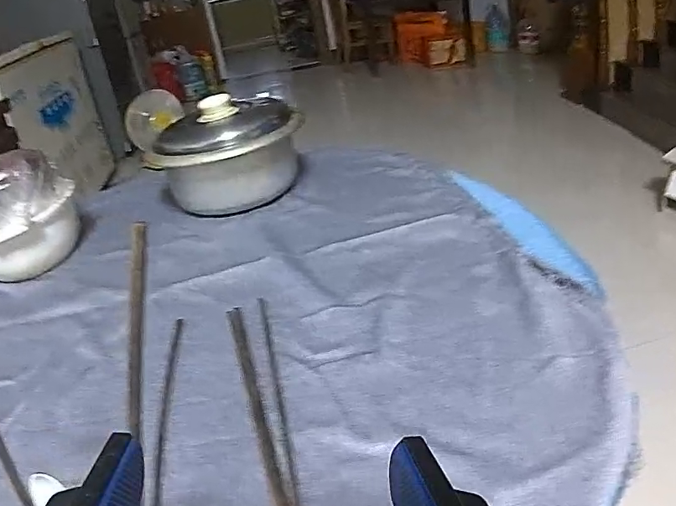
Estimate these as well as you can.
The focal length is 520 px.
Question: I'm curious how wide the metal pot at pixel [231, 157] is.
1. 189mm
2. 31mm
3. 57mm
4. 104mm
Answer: 1.

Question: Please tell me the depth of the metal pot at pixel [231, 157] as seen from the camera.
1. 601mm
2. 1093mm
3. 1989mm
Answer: 1.

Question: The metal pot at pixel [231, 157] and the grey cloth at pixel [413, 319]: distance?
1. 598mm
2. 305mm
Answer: 2.

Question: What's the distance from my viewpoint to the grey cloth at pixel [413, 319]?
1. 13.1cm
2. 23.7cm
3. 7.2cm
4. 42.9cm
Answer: 4.

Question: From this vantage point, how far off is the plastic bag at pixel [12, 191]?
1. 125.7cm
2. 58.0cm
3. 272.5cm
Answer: 2.

